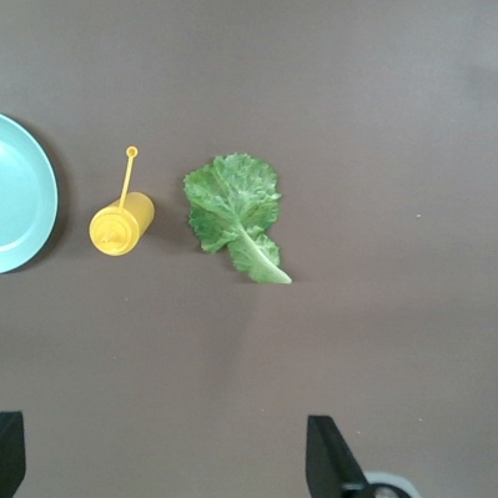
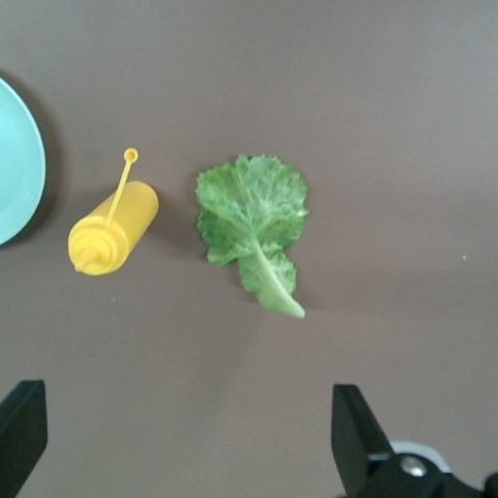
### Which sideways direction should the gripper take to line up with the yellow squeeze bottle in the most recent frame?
left

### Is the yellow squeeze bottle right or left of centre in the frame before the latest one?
left

